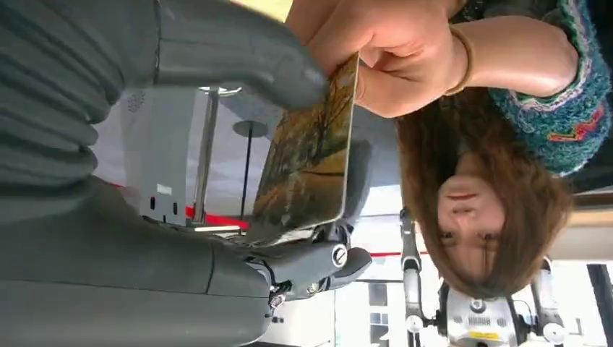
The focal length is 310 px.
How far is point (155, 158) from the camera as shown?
1184mm

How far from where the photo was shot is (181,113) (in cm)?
132.8

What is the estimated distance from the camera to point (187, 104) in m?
1.358

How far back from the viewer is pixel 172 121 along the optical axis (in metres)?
1.279

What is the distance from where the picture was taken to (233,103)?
7.321 feet

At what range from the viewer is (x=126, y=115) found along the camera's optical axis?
1.243 meters

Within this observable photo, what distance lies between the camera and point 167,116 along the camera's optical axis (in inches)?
49.58

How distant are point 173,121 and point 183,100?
4.50 inches

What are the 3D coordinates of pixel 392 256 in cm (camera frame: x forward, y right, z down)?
(420.1, 115.3, 108.6)

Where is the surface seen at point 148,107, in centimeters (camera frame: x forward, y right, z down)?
(121.0, -61.7, -26.6)

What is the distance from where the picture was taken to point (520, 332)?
4.739 feet

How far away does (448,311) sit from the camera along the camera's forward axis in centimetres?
156.0

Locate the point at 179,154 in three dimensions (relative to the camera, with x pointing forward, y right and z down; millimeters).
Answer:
(1293, -528, -88)
